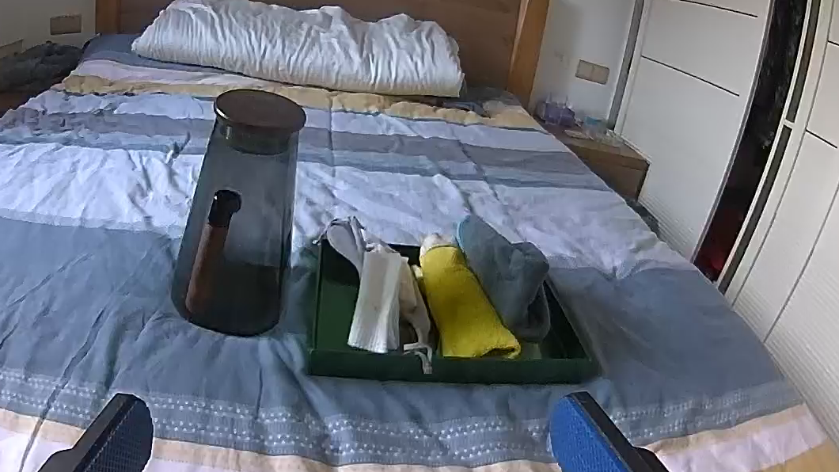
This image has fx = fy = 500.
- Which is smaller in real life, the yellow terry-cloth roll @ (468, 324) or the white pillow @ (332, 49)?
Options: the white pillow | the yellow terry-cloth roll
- the yellow terry-cloth roll
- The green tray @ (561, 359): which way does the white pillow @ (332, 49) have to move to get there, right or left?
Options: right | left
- right
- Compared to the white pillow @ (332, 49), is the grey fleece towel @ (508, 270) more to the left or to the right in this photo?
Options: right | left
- right
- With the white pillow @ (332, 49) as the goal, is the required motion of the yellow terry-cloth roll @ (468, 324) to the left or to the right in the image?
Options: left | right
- left
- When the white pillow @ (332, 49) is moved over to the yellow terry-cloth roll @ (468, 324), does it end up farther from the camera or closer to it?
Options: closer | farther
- closer
